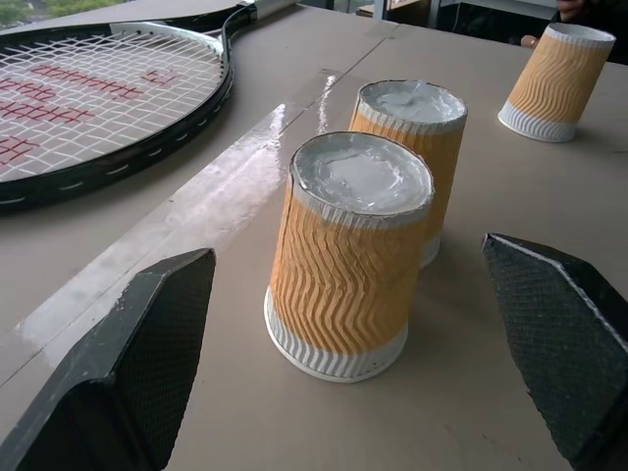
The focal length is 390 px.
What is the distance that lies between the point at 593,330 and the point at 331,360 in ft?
0.362

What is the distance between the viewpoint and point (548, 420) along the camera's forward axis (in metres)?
0.075

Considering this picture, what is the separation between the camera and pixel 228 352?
168 millimetres

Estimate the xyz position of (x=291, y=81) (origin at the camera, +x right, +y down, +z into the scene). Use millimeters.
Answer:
(-23, -158, 392)

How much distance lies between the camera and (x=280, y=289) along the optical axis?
162 mm

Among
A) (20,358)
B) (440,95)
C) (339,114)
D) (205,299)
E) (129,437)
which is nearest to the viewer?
(129,437)

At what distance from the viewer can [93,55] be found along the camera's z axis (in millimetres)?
395

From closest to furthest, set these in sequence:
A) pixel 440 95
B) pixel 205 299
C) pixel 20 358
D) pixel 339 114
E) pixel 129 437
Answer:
pixel 129 437 < pixel 205 299 < pixel 20 358 < pixel 440 95 < pixel 339 114

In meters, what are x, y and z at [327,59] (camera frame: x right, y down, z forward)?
(0.015, -0.208, 0.451)

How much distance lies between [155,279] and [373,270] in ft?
0.264

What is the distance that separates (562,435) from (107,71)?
0.434 meters

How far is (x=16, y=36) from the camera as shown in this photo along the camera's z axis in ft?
1.301

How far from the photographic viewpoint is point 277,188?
0.255 metres

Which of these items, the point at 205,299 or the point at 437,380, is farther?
the point at 437,380

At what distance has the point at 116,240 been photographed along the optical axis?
0.690 ft

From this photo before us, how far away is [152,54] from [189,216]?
0.269 m

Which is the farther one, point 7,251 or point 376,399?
point 7,251

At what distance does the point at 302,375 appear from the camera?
16.4cm

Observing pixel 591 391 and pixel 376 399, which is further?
pixel 376 399

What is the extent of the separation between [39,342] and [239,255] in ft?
0.314

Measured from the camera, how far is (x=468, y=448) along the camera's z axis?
0.484 ft

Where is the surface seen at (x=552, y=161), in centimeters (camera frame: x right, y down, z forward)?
(20.1, -6.4, 32.4)

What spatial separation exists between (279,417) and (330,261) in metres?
0.066
